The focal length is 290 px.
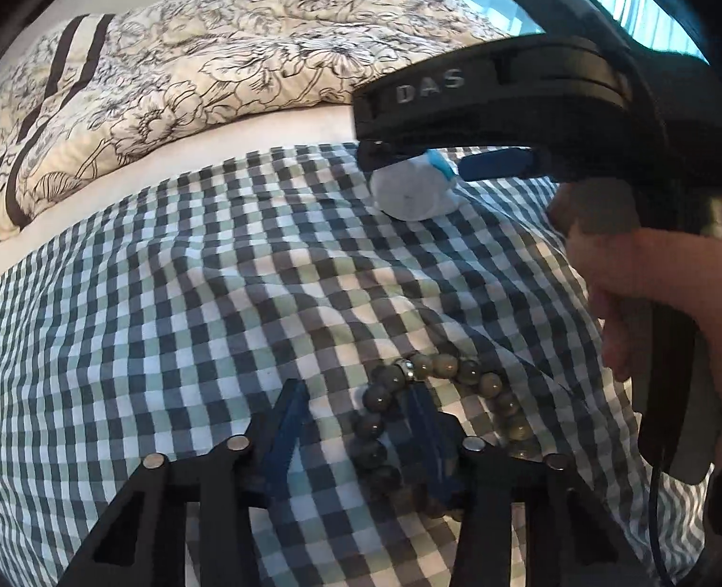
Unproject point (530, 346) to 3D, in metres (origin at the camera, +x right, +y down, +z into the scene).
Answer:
(0.089, 0.026, 0.134)

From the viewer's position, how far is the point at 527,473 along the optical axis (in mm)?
62

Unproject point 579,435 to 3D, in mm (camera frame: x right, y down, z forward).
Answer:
(114, 70, 106)

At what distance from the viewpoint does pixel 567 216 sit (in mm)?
190

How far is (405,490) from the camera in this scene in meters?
0.095

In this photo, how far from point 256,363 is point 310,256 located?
60 millimetres

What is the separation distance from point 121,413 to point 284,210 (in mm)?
148

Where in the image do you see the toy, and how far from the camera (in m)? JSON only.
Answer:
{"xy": [414, 194], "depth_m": 0.152}

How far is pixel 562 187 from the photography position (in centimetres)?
18.5

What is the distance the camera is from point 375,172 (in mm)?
156

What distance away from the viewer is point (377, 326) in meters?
0.134

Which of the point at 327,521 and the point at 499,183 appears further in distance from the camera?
the point at 499,183

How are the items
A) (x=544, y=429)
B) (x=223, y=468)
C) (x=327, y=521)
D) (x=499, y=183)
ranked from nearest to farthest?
(x=223, y=468)
(x=327, y=521)
(x=544, y=429)
(x=499, y=183)

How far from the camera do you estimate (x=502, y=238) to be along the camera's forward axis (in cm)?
16.6

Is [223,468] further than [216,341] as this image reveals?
No

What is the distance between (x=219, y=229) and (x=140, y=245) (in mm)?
55

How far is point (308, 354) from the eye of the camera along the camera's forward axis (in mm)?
125

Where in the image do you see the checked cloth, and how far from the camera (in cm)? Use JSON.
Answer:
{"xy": [176, 297], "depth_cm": 13.2}

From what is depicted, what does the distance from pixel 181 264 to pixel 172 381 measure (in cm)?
6.3
